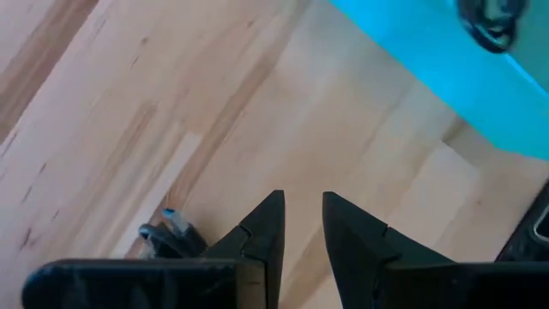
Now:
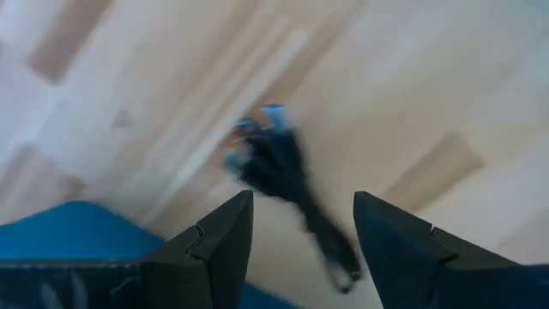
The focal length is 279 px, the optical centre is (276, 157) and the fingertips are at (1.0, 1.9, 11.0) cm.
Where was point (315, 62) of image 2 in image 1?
[209, 159]
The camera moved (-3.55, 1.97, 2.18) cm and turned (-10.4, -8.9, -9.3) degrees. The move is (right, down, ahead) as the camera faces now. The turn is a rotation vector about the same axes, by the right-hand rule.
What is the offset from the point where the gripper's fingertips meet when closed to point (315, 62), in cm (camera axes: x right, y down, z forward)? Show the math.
Match in image 1: (209, 159)
Lens distortion: small
Corrected for the turn = (209, 159) rotated by (10.4, 8.9, 9.3) degrees = (257, 101)
Disparity in x = 257 − 315 = -58 px
Pixels from centre = 257 − 276 = -19 px
Depth = (focal length × move right − pixels from centre × move ahead) ÷ disparity = (279 × (-3.55) − (-19) × 2.18) ÷ (-58) = (-990.45 − (-41.42)) ÷ (-58) = -949.03 ÷ (-58) = 16.4 cm
Right of the camera = (x − centre x) × depth ÷ focal length = (315 − 276) × 16.4 ÷ 279 = 2.3 cm
Down from the camera = (y − centre y) × depth ÷ focal length = (62 − 157) × 16.4 ÷ 279 = -5.6 cm
From the fingertips = (right, down, depth) − fingertips = (2.3, -5.6, 16.4) − (1.0, 1.9, 11.0) = (1.3, -7.5, 5.4) cm
If I closed now, would that point be between the fingertips? no
